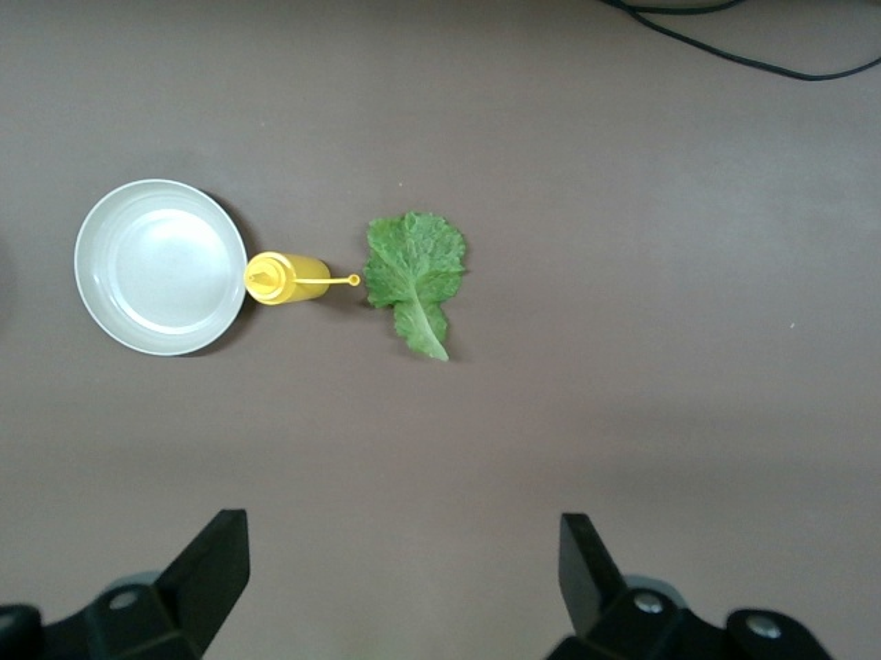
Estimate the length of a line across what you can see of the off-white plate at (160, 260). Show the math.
True span ≈ 19.6 cm
Opposite edges: (160, 180), (160, 354)
Span in the image = 354 − 180 = 174 px
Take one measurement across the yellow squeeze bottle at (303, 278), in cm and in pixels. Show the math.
True span ≈ 10.0 cm
Opposite edges: (244, 278), (359, 278)
Span in the image = 359 − 244 = 115 px
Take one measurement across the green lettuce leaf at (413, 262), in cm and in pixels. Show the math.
True span ≈ 14.5 cm
Opposite edges: (406, 341), (419, 213)
Span in the image = √((419 − 406)² + (341 − 213)²) = 129 px
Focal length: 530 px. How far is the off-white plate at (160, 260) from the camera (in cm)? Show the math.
Depth = focal length × true span ÷ span in the image = 530 × 19.6 ÷ 174 = 59.7 cm
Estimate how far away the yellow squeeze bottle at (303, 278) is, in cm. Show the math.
Depth = focal length × true span ÷ span in the image = 530 × 10.0 ÷ 115 = 46.1 cm
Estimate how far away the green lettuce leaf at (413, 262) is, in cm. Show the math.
Depth = focal length × true span ÷ span in the image = 530 × 14.5 ÷ 129 = 59.6 cm
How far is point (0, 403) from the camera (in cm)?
64.6
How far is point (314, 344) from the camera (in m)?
0.630
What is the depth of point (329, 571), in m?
0.662
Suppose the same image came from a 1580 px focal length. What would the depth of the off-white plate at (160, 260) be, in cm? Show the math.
Depth = focal length × true span ÷ span in the image = 1580 × 19.6 ÷ 174 = 178.0 cm
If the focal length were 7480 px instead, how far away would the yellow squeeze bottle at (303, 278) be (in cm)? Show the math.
Depth = focal length × true span ÷ span in the image = 7480 × 10.0 ÷ 115 = 650.4 cm
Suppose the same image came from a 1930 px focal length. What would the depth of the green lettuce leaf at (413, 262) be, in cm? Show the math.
Depth = focal length × true span ÷ span in the image = 1930 × 14.5 ÷ 129 = 216.9 cm
